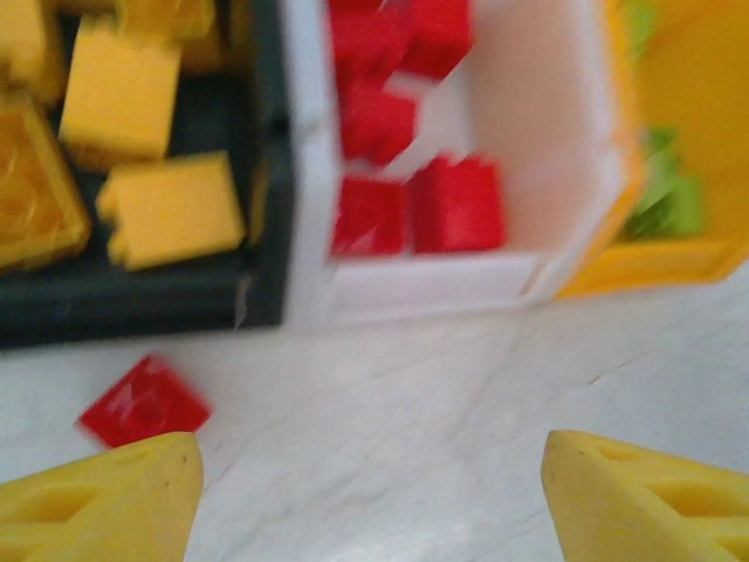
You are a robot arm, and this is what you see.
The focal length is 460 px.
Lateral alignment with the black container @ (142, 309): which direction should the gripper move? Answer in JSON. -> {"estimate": "left"}
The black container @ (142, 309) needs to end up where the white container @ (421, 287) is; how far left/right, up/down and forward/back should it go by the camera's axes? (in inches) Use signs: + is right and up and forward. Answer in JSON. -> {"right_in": 3.7, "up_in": 0.3, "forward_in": 1.3}
